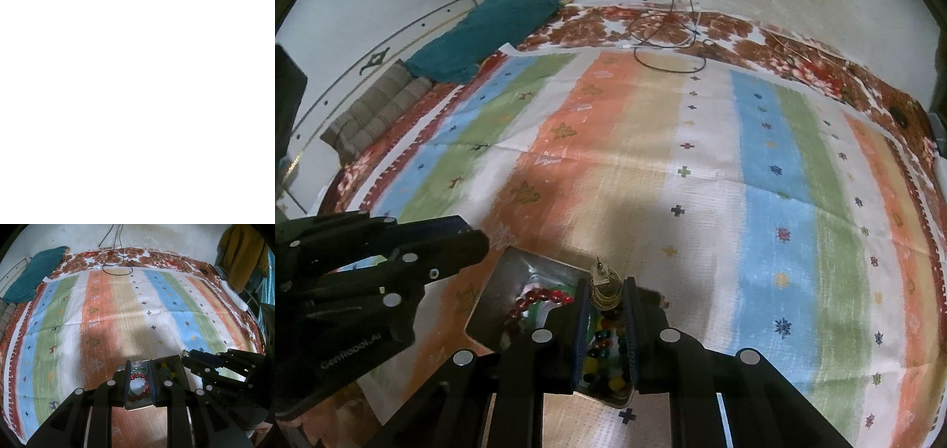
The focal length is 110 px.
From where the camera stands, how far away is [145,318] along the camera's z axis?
35.2 cm

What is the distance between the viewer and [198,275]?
29.05 inches

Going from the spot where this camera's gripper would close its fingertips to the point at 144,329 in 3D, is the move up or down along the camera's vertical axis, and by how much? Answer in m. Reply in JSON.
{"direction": "up", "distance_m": 0.060}

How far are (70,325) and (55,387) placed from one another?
198 millimetres

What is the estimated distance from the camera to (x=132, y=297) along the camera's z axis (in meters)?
0.404

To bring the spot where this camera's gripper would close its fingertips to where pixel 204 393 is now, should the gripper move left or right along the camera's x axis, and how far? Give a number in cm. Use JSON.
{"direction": "right", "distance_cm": 4.9}

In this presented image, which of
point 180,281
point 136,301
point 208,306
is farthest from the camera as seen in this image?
point 180,281

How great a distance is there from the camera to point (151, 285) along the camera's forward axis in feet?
1.563

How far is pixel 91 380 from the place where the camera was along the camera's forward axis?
21.8 cm

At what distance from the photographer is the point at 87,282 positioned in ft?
1.387

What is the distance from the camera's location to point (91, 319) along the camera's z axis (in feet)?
1.035

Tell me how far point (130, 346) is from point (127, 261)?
644mm

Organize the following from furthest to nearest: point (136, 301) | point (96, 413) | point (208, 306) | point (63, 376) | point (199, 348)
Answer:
point (208, 306)
point (136, 301)
point (199, 348)
point (63, 376)
point (96, 413)

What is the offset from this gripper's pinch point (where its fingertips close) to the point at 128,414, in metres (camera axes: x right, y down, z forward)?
(-0.024, 0.139, 0.062)

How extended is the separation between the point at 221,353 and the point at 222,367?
0.077 feet

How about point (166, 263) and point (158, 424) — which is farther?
point (166, 263)

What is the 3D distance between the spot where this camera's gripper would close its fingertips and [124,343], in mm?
170

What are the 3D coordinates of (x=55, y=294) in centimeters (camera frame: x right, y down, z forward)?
(-40.5, -21.1, 36.2)

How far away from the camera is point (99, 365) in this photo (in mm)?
243

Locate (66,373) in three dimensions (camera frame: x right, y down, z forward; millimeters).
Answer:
(-187, 92, 213)

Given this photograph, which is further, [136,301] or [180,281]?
[180,281]

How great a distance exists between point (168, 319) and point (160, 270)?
48.2 cm

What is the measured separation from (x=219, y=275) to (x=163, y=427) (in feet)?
4.559

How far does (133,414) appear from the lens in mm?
194

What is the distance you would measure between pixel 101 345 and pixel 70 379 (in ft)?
0.413

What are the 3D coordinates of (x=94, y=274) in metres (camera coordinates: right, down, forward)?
(-0.245, -0.346, 0.469)
